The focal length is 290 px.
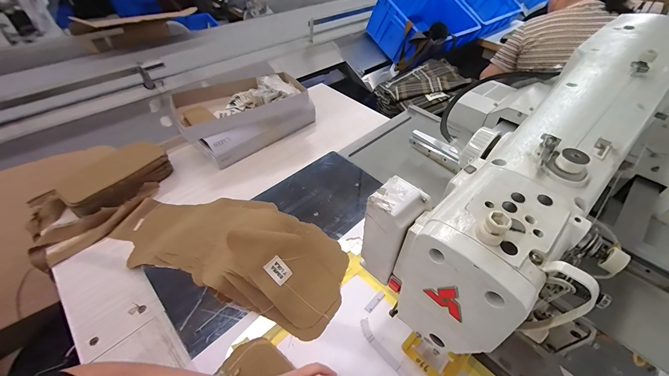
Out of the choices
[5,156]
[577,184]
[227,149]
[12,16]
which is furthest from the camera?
[12,16]

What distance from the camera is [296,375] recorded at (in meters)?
0.353

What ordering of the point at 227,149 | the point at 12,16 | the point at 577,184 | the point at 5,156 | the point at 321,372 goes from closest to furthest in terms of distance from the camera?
the point at 577,184 < the point at 321,372 < the point at 227,149 < the point at 5,156 < the point at 12,16

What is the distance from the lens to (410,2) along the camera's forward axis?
5.188ft

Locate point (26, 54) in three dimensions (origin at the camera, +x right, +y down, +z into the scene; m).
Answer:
(-1.197, -0.519, 1.117)

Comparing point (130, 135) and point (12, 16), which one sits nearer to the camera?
point (130, 135)

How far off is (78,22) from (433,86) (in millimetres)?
1169

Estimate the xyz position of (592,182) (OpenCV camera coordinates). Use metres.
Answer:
(0.249, -0.006, 0.278)

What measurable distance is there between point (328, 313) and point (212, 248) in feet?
0.730

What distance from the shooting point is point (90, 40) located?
3.555 feet

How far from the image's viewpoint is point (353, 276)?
48.1 centimetres

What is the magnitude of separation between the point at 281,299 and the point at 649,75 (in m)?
0.660

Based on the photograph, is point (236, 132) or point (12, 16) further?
point (12, 16)

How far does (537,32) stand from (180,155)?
1344 mm

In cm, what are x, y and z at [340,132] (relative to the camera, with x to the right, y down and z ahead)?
(1.8, -15.7, 81.3)

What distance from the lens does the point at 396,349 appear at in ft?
1.329

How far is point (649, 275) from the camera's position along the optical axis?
0.450 m

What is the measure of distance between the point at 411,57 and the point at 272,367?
1329 millimetres

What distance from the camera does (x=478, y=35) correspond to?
1.726 m

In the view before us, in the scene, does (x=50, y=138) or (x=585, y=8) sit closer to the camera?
(x=50, y=138)

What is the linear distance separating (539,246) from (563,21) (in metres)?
1.292

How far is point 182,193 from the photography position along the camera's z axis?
2.029 ft

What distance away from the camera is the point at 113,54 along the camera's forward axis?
1.171m
